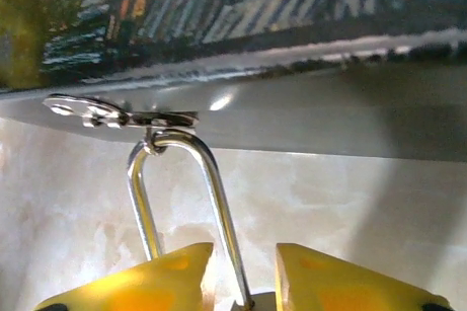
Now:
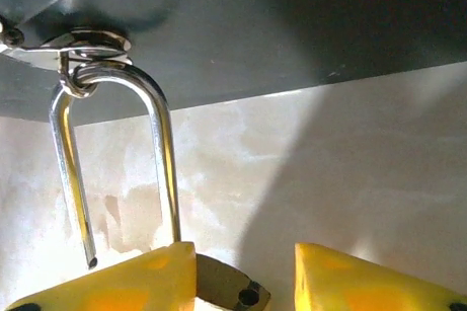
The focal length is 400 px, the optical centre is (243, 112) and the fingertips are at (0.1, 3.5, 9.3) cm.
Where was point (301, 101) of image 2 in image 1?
[352, 164]
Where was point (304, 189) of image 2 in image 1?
[354, 237]
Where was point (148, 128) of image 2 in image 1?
[197, 172]
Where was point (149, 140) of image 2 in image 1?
[198, 183]
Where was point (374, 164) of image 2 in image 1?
[417, 219]
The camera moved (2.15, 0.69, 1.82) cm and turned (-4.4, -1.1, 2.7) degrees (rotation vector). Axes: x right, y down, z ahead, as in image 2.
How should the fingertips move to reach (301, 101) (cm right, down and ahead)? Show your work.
In image 1: (352, 164)
Lens distortion: small
Without the rotation = (352, 164) rotated by (4.4, 1.1, -2.7) degrees = (361, 128)
Parallax in x = 361 - 301 = 60 px
Pixels from centre = 361 - 243 = 118 px
Depth = (focal length * move right - pixels from centre * move ahead) / parallax = (400 * 2.15 - 118 * 1.82) / 60 = (860 - 214.76) / 60 = 645.24 / 60 = 10.8 cm
Right of the camera = (x - centre x) * depth / focal length = (301 - 243) * 10.8 / 400 = 1.6 cm
Down from the camera = (y - centre y) * depth / focal length = (101 - 112) * 10.8 / 400 = -0.3 cm
Offset = (right, down, depth) - fingertips = (1.6, -0.3, 10.8) - (0.1, 3.5, 9.3) = (1.5, -3.8, 1.5) cm
If I closed now, would that point be between the fingertips? no
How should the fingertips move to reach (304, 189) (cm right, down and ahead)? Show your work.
In image 1: (354, 237)
Lens distortion: small
Without the rotation = (354, 237) rotated by (4.4, 1.1, -2.7) degrees = (365, 199)
Parallax in x = 365 - 304 = 61 px
Pixels from centre = 365 - 243 = 122 px
Depth = (focal length * move right - pixels from centre * move ahead) / parallax = (400 * 2.15 - 122 * 1.82) / 61 = (860 - 222.04) / 61 = 637.96 / 61 = 10.5 cm
Right of the camera = (x - centre x) * depth / focal length = (304 - 243) * 10.5 / 400 = 1.6 cm
Down from the camera = (y - centre y) * depth / focal length = (189 - 112) * 10.5 / 400 = 2.0 cm
Offset = (right, down, depth) - fingertips = (1.6, 2.0, 10.5) - (0.1, 3.5, 9.3) = (1.5, -1.5, 1.2) cm
If I closed now, would that point be between the fingertips? no
